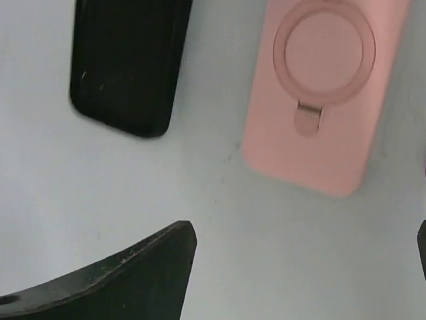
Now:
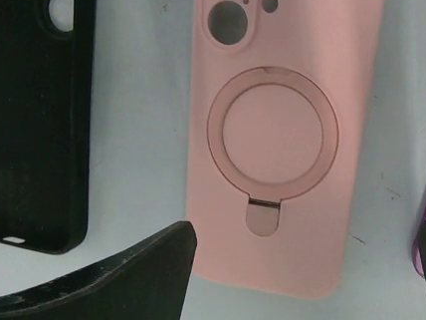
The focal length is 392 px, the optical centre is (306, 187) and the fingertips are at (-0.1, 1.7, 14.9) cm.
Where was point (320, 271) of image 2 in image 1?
[347, 171]
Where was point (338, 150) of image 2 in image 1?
[374, 68]
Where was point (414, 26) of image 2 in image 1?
out of view
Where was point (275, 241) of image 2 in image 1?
[314, 142]
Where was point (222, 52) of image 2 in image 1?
out of view
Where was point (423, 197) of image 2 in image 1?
out of view
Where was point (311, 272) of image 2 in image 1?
[339, 171]
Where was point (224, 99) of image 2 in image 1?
[290, 20]
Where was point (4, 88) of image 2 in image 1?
[129, 6]
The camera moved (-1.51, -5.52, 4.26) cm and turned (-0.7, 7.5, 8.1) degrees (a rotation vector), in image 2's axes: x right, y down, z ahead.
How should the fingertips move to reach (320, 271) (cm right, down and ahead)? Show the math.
Match in image 1: (347, 171)
Lens distortion: small
Without the rotation = (347, 171) rotated by (0.7, -7.5, -8.1) degrees = (293, 164)
Parallax in y = 164 − 271 = -107 px
Pixels from centre = 164 − 187 = -23 px
Depth = (focal length × move down − pixels from centre × move ahead) ÷ parallax = (392 × (-5.52) − (-23) × 4.26) ÷ (-107) = (-2163.84 − (-97.98)) ÷ (-107) = -2065.86 ÷ (-107) = 19.3 cm
Right of the camera = (x − centre x) × depth ÷ focal length = (320 − 306) × 19.3 ÷ 392 = 0.7 cm
Down from the camera = (y − centre y) × depth ÷ focal length = (271 − 187) × 19.3 ÷ 392 = 4.1 cm
From the fingertips = (right, down, depth) − fingertips = (0.7, 4.1, 19.3) − (-0.1, 1.7, 14.9) = (0.8, 2.4, 4.4) cm
Between the fingers? no
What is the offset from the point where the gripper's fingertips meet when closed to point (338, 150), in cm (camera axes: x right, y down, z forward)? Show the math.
Match in image 1: (374, 68)
Lens distortion: small
Without the rotation = (374, 68) rotated by (0.7, -7.5, -8.1) degrees = (305, 59)
Parallax in y = 59 − 150 = -91 px
Pixels from centre = 59 − 187 = -128 px
Depth = (focal length × move down − pixels from centre × move ahead) ÷ parallax = (392 × (-5.52) − (-128) × 4.26) ÷ (-91) = (-2163.84 − (-545.28)) ÷ (-91) = -1618.56 ÷ (-91) = 17.8 cm
Right of the camera = (x − centre x) × depth ÷ focal length = (338 − 306) × 17.8 ÷ 392 = 1.5 cm
Down from the camera = (y − centre y) × depth ÷ focal length = (150 − 187) × 17.8 ÷ 392 = -1.7 cm
From the fingertips = (right, down, depth) − fingertips = (1.5, -1.7, 17.8) − (-0.1, 1.7, 14.9) = (1.6, -3.4, 2.9) cm
Between the fingers? no
